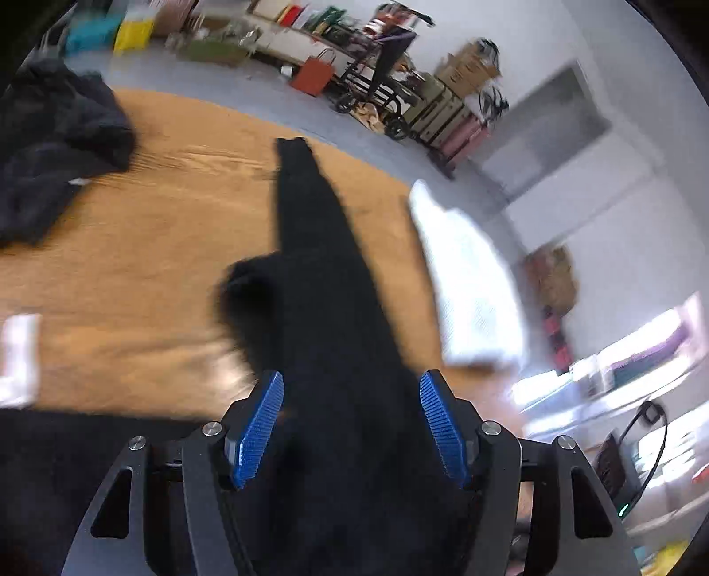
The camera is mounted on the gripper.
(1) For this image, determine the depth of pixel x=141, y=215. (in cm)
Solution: 19.3 cm
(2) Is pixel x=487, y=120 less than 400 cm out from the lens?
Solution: yes
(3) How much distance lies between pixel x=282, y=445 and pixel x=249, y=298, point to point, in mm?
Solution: 127 mm
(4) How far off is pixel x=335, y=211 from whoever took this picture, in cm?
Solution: 35.1 cm
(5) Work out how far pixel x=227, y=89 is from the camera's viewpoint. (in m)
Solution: 0.987 m
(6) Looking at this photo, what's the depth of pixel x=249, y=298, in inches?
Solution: 9.1 in
